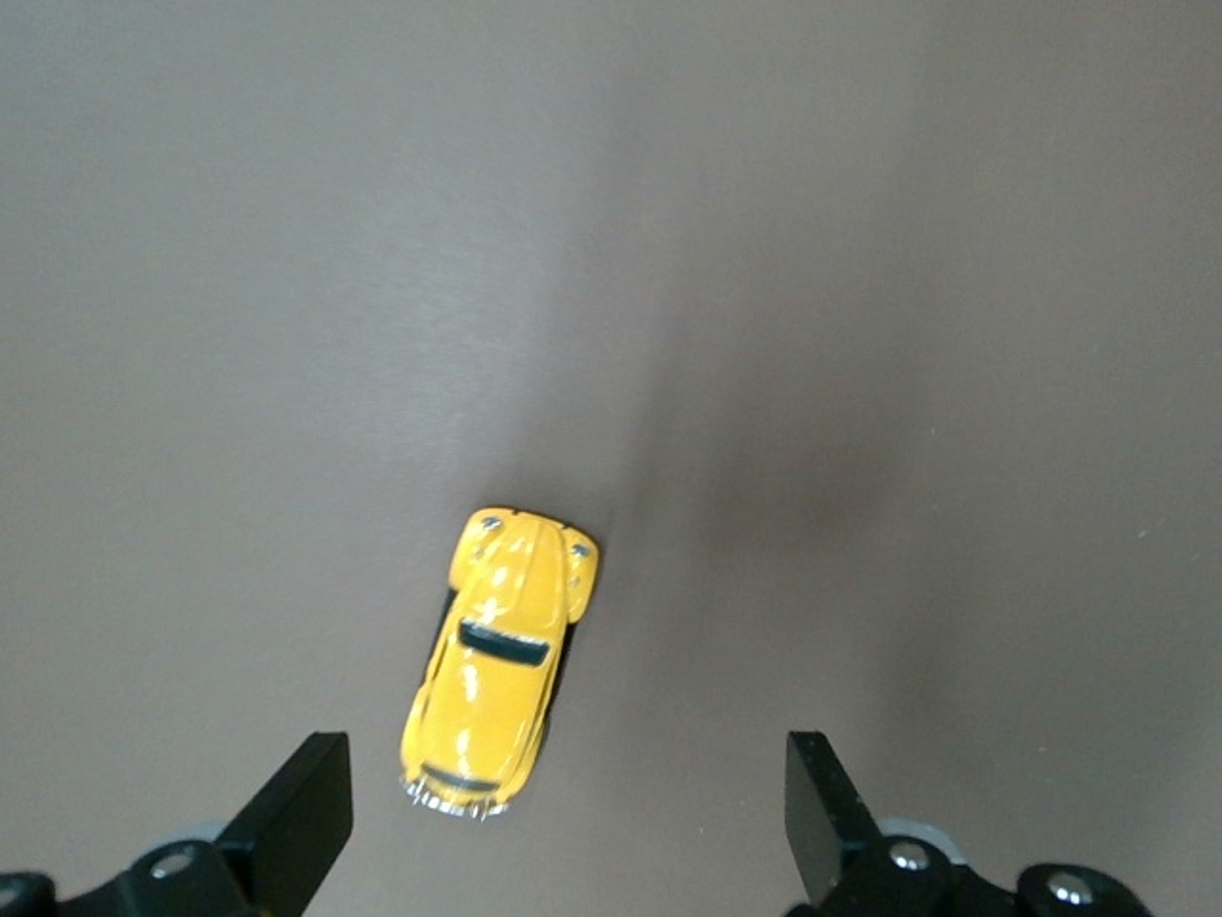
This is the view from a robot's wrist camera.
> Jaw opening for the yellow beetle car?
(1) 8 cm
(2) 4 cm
(2) 4 cm
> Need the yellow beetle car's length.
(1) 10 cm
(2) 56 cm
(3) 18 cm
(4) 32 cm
(1) 10 cm
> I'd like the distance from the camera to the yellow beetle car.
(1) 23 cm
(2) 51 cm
(1) 23 cm
